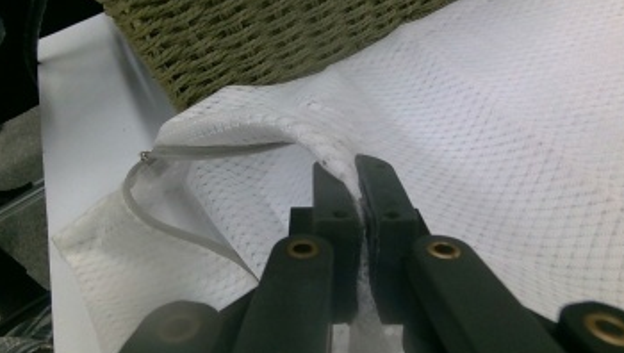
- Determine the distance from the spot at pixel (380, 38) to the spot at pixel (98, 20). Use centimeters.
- 31.6 cm
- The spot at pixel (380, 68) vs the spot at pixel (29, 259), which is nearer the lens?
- the spot at pixel (380, 68)
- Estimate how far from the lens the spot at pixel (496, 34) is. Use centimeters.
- 27.6 cm
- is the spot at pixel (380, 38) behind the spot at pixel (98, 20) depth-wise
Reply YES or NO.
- NO
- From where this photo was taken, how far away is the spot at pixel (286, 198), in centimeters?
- 22.8 cm
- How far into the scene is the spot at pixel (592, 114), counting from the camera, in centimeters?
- 22.1 cm
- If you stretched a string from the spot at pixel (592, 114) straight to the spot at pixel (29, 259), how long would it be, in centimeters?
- 137.8 cm
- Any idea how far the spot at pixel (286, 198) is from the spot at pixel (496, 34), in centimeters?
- 19.5 cm
